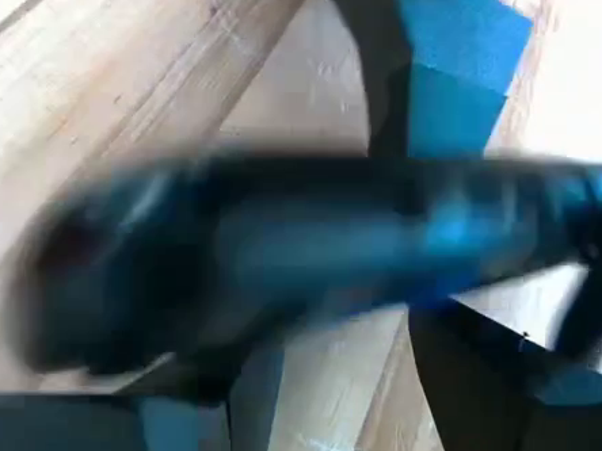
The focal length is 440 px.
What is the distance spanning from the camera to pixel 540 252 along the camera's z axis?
0.071 meters

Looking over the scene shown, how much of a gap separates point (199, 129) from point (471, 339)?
77 mm

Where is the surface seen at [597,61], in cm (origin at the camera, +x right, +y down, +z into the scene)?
(12.4, -6.9, 18.0)

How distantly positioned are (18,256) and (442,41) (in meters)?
0.094

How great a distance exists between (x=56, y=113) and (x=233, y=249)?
6.6 cm

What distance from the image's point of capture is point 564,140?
156 mm

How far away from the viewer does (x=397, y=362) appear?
0.106 metres

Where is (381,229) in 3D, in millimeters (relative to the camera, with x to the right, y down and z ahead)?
(11, 1, 61)

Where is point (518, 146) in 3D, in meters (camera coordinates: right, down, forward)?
(0.073, -0.026, 0.145)

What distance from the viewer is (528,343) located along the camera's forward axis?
0.237ft

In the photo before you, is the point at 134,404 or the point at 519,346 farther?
the point at 519,346

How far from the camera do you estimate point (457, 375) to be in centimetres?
7.8

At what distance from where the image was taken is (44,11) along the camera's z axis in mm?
103

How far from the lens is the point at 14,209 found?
3.46 inches

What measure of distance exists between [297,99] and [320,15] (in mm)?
33

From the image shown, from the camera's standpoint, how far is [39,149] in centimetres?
9.3

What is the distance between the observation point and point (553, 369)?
0.207 ft

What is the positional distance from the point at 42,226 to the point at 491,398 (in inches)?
3.48

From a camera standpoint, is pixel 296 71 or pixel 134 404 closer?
pixel 134 404

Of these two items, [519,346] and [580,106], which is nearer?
[519,346]

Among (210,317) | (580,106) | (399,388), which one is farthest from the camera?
(580,106)

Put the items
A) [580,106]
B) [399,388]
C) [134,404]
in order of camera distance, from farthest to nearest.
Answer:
[580,106], [399,388], [134,404]
